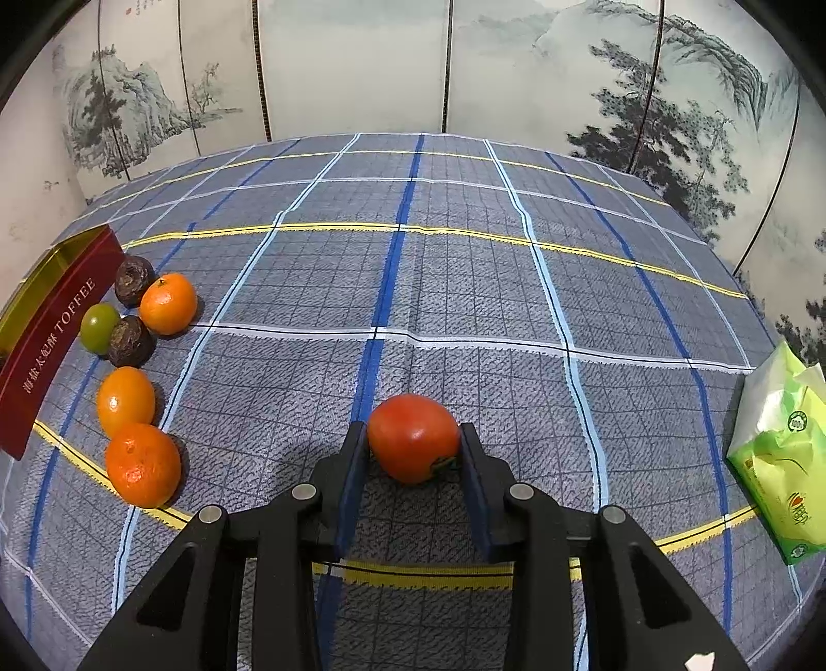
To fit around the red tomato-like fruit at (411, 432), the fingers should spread 3 cm.
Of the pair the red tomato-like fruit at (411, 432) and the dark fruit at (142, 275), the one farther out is the dark fruit.
